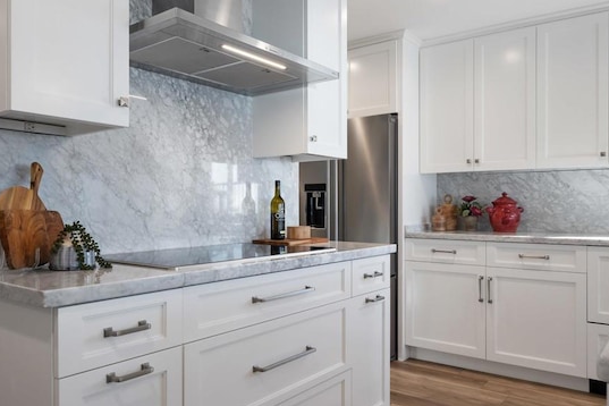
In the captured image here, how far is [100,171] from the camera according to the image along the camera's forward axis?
6.29 feet

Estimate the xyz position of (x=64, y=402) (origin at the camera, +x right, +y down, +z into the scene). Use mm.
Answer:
(-573, 474, 1188)

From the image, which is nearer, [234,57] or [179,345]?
[179,345]

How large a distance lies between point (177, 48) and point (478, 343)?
2.74 metres

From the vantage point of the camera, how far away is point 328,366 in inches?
82.7

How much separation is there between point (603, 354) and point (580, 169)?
3301mm

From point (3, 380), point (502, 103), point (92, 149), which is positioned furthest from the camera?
point (502, 103)

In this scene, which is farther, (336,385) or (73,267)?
(336,385)

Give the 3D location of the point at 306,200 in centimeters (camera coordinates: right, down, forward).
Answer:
(2, -2, 387)

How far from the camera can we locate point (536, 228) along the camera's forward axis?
12.3ft

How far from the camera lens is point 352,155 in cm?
377

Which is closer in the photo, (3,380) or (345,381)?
(3,380)

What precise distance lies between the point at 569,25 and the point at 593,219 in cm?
134

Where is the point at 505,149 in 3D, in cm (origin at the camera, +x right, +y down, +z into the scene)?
(143, -39, 357)

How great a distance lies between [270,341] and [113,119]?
946 mm

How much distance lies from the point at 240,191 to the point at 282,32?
836mm

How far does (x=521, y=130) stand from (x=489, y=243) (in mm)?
837

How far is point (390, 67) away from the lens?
3.74 metres

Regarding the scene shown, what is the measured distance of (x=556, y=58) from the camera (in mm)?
3363

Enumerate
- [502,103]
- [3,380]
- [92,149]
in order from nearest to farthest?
1. [3,380]
2. [92,149]
3. [502,103]

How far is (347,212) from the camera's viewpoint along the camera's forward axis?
3.79 meters

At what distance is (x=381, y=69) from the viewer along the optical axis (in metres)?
3.78

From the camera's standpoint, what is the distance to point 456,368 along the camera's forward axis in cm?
356
